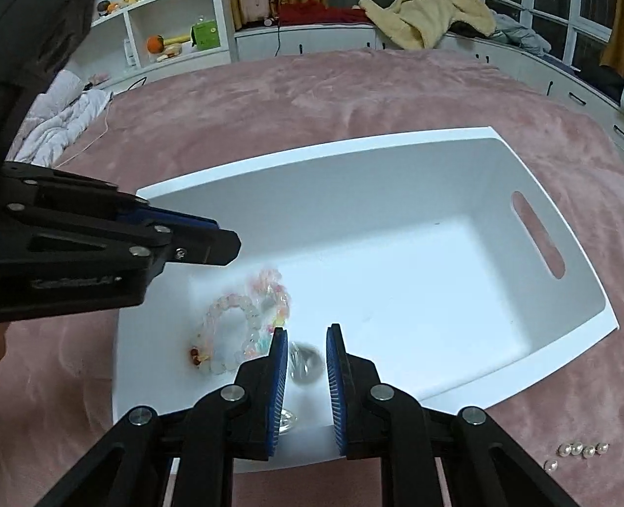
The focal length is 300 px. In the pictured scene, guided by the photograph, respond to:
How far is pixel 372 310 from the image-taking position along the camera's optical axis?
0.234 m

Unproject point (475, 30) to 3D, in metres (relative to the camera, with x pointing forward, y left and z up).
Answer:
(1.194, -0.964, 1.310)

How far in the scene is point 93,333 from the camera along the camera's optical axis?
23.3 centimetres

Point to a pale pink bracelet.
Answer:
(229, 324)

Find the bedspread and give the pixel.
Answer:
(405,94)

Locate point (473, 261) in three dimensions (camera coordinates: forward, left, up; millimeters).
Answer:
(251, -151, -7)

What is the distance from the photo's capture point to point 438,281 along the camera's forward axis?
244mm

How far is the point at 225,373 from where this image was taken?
0.697 ft

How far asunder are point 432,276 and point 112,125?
2.901 feet

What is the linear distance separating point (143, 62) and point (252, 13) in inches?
26.14

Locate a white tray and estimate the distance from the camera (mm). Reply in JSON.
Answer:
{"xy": [308, 153], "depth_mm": 194}

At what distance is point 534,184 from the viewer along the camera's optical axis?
173 millimetres

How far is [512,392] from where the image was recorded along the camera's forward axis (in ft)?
0.336

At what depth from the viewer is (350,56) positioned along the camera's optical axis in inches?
31.86

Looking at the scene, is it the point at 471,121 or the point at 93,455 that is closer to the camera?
the point at 93,455

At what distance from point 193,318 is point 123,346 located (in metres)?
0.104

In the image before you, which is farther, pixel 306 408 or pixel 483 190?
pixel 483 190

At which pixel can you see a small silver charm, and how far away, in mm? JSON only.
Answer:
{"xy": [305, 363], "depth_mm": 214}

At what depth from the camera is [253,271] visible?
262 millimetres

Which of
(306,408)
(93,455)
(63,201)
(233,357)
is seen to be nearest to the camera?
(93,455)

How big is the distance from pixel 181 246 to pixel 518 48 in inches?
87.48
